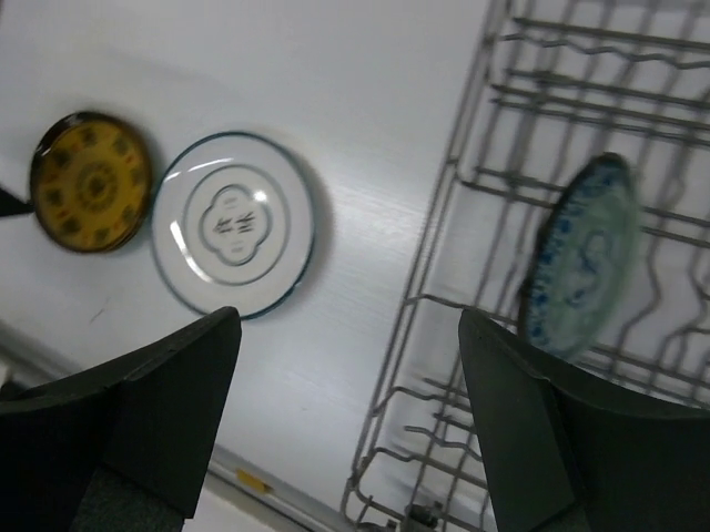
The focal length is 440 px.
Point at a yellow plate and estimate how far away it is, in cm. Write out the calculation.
Location: (90, 174)
Edge pixels: (90, 113), (90, 252)
Size in pixels = 252 - 113 = 139 px
Real size: about 14.7 cm
Distance from the camera = focal length * real size / size in pixels = 440 * 14.7 / 139 = 46.5 cm
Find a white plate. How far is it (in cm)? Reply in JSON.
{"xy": [233, 211], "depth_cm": 42.4}
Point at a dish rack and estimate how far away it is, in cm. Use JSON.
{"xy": [575, 80], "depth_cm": 34.5}
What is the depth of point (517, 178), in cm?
35.9
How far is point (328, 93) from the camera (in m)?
0.40
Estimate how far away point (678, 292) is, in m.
0.33
